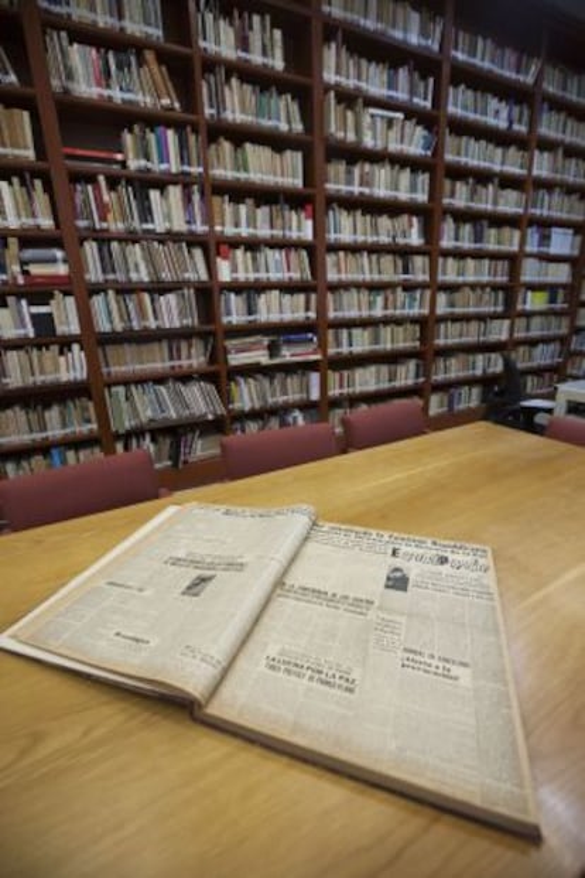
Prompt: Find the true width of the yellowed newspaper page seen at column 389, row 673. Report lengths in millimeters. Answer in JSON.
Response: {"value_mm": 430}

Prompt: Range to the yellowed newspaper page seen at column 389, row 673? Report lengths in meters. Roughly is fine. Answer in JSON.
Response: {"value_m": 0.63}

